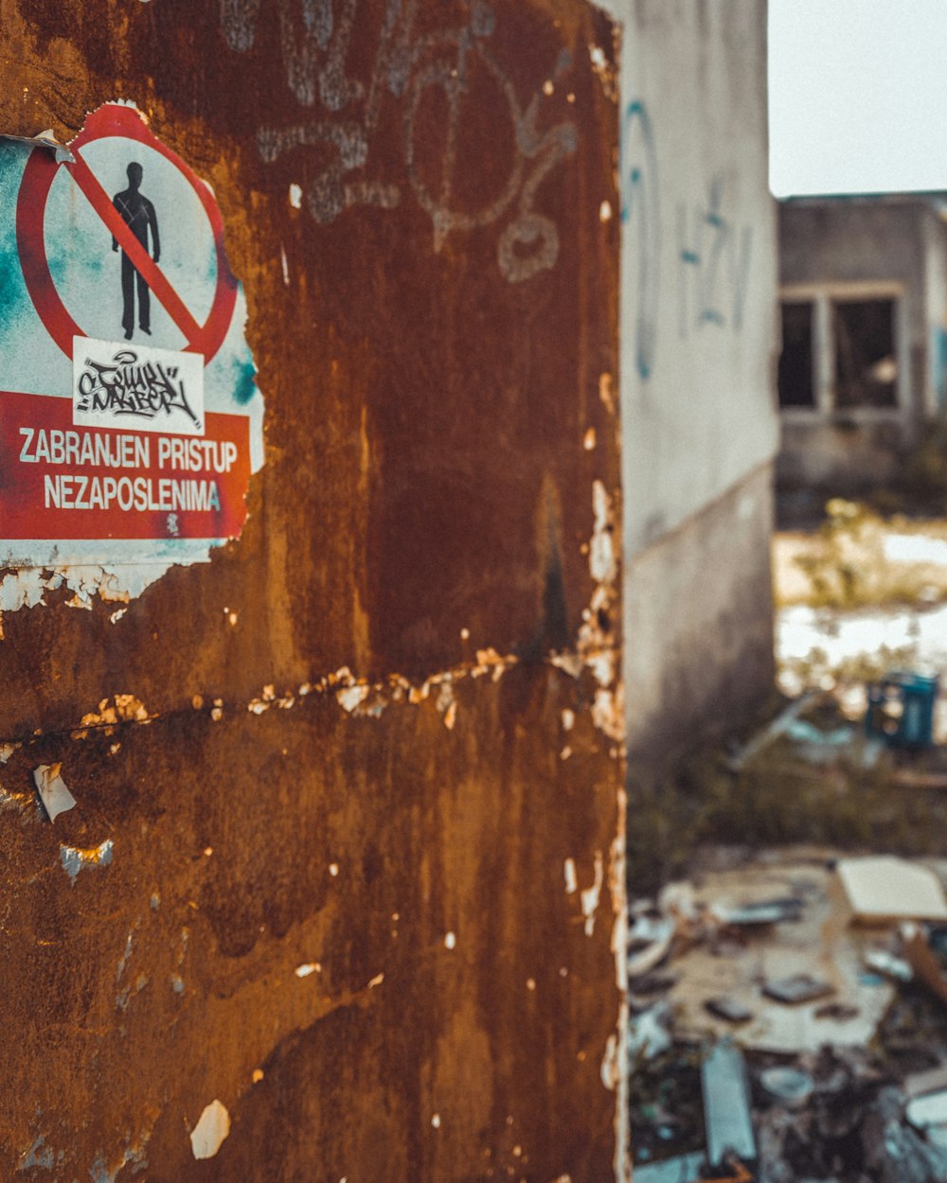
Camera-to-graffiti tag on sign at column 137, row 387 range? [metres]
Answer:
1.33 m.
How long is it, the graffiti tag on sign at column 137, row 387? [metres]
Answer:
0.10 m.
